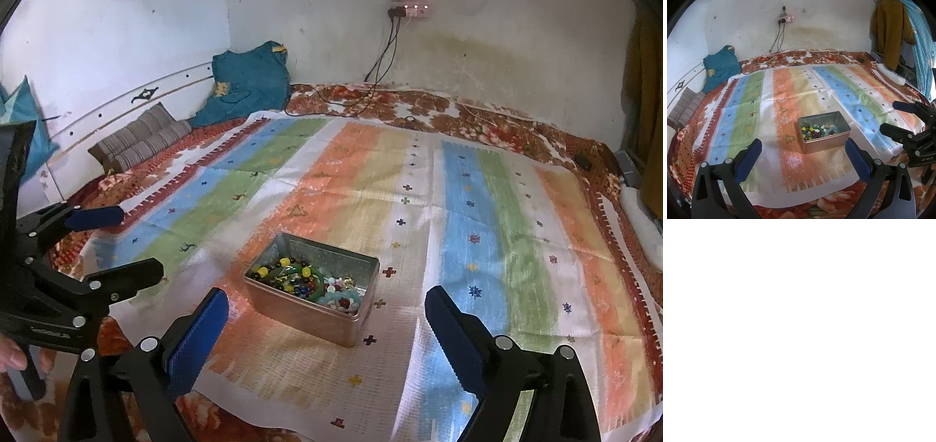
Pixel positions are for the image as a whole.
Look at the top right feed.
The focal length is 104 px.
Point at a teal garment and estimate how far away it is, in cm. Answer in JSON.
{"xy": [720, 67], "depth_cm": 67.7}
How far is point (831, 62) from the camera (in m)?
0.901
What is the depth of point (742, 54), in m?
0.880
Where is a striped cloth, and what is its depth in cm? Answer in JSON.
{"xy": [742, 109], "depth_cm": 42.3}
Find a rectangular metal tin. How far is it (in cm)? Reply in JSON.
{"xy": [843, 123], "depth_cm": 30.3}
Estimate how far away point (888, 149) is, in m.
0.256
